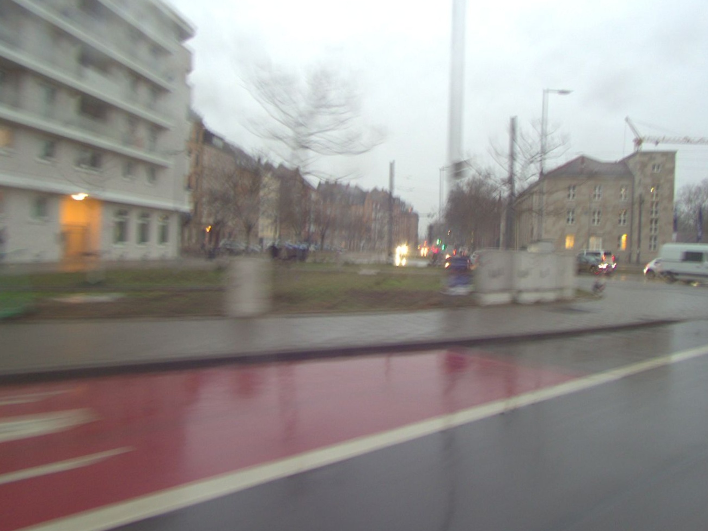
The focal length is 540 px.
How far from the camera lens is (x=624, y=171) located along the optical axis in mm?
78113

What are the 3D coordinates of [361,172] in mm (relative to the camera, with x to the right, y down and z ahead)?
(204, -2215, 13371)

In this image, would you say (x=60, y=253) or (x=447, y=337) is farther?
(x=60, y=253)

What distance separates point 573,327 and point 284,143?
803 cm

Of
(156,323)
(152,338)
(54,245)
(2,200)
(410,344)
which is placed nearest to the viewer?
(152,338)

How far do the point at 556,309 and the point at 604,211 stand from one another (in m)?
73.1

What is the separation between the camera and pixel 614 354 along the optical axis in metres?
8.48

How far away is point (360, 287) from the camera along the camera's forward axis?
18014 millimetres

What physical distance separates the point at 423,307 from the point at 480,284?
8.55 feet

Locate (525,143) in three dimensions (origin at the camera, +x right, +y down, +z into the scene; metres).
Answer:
(5.93, -4.05, 18.60)

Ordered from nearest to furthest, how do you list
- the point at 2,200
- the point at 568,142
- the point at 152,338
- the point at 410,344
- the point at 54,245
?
1. the point at 152,338
2. the point at 410,344
3. the point at 568,142
4. the point at 2,200
5. the point at 54,245

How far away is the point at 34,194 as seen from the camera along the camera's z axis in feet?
94.9

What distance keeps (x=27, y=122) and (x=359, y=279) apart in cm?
1858

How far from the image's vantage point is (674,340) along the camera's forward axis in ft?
32.8

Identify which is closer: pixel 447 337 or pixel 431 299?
pixel 447 337

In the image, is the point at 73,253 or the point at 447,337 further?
the point at 73,253

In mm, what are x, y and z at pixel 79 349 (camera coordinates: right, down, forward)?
(-3727, 1099, 7329)

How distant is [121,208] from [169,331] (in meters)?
31.1

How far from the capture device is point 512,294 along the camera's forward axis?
48.0ft

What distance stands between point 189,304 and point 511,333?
274 inches

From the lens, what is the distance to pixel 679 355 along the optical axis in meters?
8.45

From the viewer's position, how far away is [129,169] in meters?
36.7

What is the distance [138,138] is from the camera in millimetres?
36034
